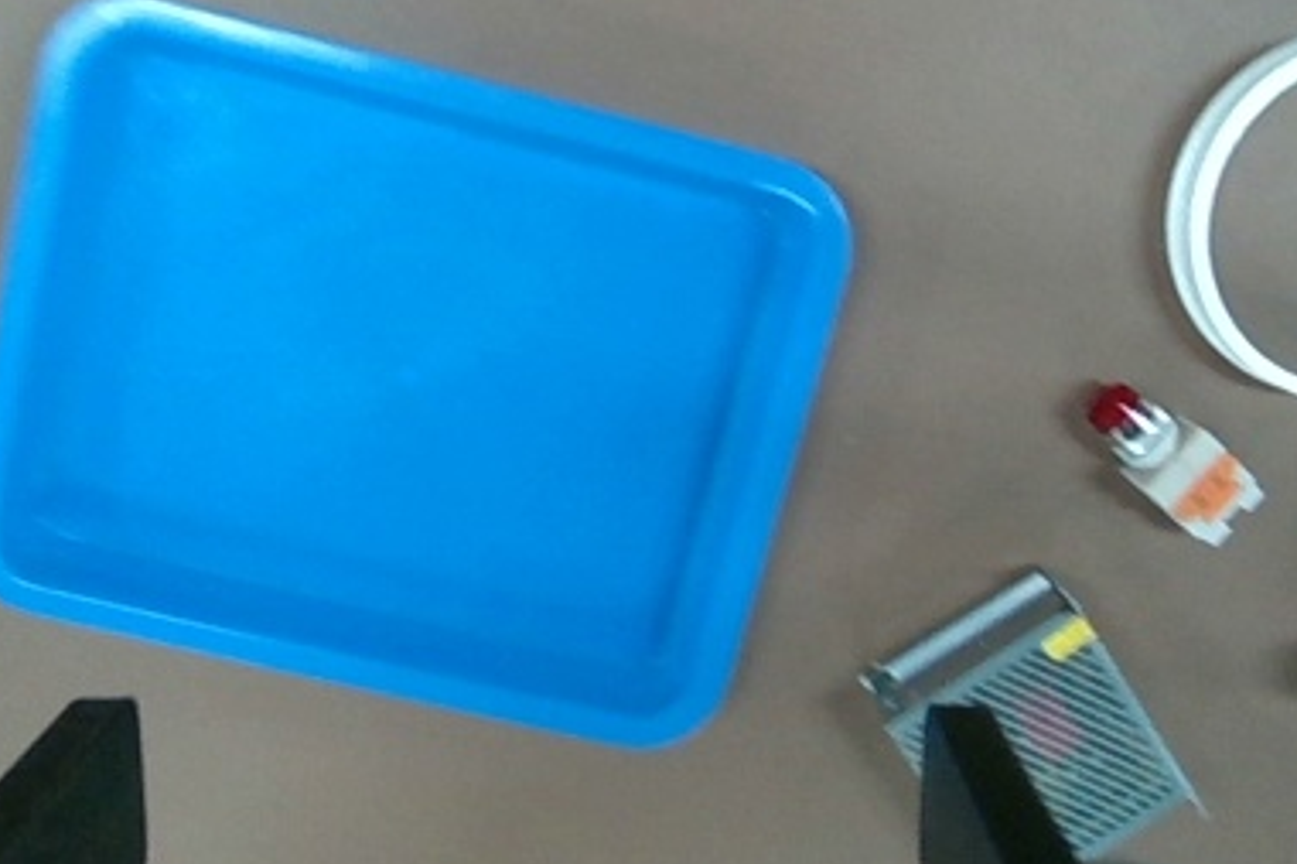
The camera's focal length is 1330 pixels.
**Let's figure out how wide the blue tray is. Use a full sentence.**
The true width of the blue tray is 335 millimeters.

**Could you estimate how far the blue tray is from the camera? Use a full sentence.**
The camera is separated from the blue tray by 578 millimeters.

